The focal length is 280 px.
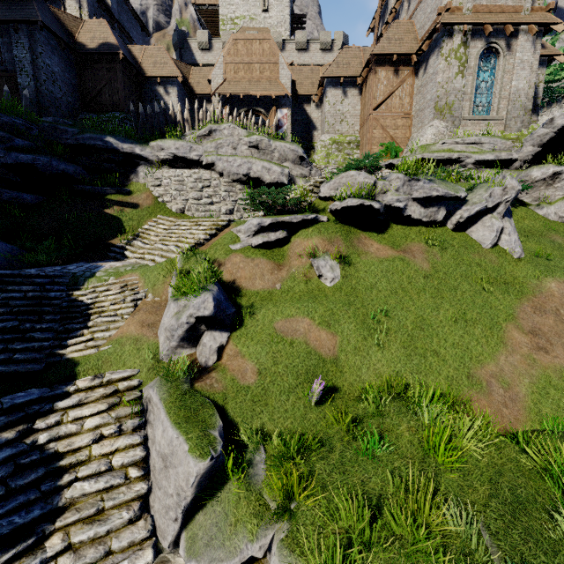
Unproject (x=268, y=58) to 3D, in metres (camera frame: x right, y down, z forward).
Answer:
(-1.08, -17.68, 22.31)

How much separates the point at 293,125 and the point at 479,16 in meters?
14.3

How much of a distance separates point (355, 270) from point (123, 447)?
812cm

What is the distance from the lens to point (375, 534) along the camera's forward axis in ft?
14.2

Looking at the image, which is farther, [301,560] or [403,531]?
[403,531]

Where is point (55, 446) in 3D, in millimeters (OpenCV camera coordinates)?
(-4762, 3449, 5918)

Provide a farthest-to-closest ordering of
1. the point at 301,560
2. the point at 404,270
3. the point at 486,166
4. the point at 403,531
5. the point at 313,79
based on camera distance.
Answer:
the point at 313,79 > the point at 486,166 > the point at 404,270 > the point at 403,531 > the point at 301,560

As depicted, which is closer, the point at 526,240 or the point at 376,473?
the point at 376,473

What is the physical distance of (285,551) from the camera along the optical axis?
4.27 meters

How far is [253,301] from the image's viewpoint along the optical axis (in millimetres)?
9148

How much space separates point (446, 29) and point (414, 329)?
19243mm

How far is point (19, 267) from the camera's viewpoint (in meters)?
10.9

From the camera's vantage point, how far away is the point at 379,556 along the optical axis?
13.3 ft

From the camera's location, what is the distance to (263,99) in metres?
23.1

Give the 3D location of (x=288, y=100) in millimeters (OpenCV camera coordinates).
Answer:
(536, -14690, 22875)

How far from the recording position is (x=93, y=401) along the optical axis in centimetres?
674

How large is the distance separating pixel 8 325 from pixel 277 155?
1432 centimetres

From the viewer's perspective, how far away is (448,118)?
1742 centimetres

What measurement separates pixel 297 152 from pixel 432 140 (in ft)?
27.7

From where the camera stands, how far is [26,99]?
1546 centimetres

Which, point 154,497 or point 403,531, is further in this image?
point 154,497

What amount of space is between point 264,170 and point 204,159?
3.50m

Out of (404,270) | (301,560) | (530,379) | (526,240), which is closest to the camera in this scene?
(301,560)
